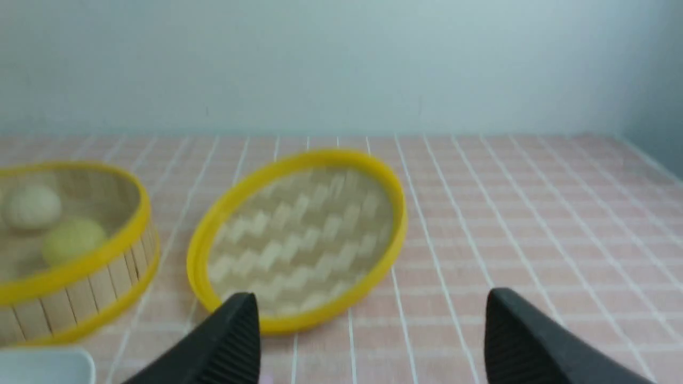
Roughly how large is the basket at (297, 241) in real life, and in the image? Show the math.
Actual span ≈ 21.5 cm
Edge pixels: (205, 306), (394, 175)
Span in pixels = √((394 - 205)² + (306 - 175)²) = 230 px
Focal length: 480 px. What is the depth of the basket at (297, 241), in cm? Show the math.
Distance from the camera = focal length × actual span / span in pixels = 480 × 21.5 / 230 = 44.9 cm
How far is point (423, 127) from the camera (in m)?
0.783
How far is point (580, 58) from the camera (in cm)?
72.6
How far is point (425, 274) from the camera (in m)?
0.487
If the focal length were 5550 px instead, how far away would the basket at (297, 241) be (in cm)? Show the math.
Distance from the camera = focal length × actual span / span in pixels = 5550 × 21.5 / 230 = 518.8 cm
